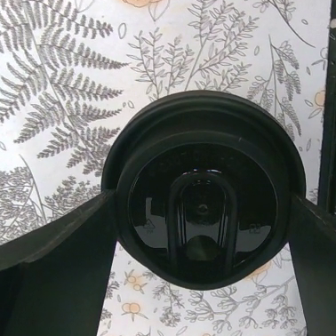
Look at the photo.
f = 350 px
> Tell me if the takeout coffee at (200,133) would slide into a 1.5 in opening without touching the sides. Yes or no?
no
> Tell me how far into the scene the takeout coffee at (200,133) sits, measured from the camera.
approx. 12.3 cm
